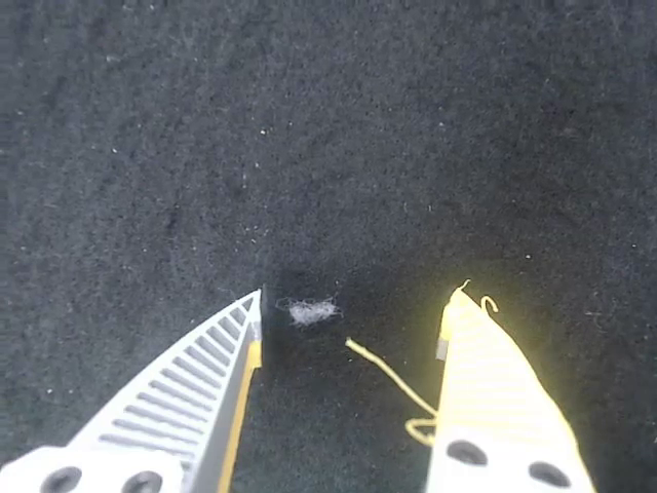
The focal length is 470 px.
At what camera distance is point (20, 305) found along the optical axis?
0.424 ft

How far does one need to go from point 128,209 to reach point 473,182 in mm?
99

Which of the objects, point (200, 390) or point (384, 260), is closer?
point (200, 390)

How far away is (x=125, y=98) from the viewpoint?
0.419 feet

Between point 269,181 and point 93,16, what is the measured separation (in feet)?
0.209

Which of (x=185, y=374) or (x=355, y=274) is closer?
(x=185, y=374)

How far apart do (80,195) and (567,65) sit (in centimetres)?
14.4

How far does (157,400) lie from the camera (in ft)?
0.290

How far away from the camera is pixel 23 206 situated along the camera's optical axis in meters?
0.127

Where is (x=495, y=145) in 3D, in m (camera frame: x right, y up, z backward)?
(0.053, 0.028, -0.138)

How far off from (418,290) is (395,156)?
40mm

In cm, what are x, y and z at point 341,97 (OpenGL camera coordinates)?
(0.7, 4.1, -13.3)

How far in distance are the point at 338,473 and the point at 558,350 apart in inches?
3.04

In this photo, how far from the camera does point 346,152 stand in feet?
0.439

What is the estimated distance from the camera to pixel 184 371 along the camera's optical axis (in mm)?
96

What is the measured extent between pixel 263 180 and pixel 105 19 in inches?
2.36

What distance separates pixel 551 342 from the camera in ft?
0.473

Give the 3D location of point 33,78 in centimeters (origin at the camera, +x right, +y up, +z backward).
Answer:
(-7.5, 4.3, -12.5)

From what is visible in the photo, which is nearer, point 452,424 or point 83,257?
point 452,424

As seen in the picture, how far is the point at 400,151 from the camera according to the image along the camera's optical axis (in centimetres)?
13.5

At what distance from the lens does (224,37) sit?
0.129m
